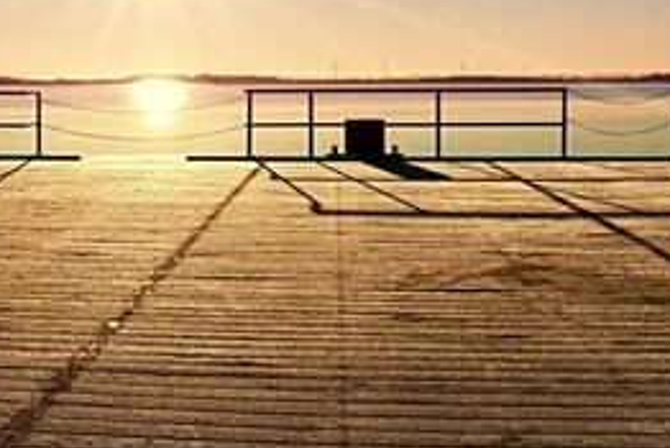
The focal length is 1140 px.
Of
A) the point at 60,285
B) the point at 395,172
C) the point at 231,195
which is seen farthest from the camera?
the point at 395,172

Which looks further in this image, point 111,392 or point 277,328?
point 277,328

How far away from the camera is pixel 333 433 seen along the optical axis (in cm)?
481

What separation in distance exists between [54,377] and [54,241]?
4.50 metres

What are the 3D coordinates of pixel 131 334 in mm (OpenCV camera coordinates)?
(-1144, 624, 6425)

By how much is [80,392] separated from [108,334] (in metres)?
1.16

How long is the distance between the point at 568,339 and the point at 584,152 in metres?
43.4

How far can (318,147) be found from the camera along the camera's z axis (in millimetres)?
50898

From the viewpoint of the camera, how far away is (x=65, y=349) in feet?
19.9

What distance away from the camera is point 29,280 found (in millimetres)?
8015

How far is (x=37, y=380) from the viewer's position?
17.9 ft

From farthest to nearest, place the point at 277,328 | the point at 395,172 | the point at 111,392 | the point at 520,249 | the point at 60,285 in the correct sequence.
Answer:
1. the point at 395,172
2. the point at 520,249
3. the point at 60,285
4. the point at 277,328
5. the point at 111,392

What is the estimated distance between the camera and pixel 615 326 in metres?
6.95

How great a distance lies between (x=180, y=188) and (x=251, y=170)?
271cm

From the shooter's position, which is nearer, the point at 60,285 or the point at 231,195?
the point at 60,285

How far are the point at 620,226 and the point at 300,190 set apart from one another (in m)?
4.18

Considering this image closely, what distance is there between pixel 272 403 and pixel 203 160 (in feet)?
46.0

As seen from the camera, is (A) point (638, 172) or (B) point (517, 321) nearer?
(B) point (517, 321)

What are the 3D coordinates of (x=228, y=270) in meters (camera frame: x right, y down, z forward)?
(-0.79, 0.35, 8.57)

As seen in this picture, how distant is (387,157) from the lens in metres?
18.6

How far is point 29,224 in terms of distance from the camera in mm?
10981

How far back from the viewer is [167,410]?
5045 millimetres

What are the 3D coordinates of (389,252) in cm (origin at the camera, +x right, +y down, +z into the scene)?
(43, 22, 951)
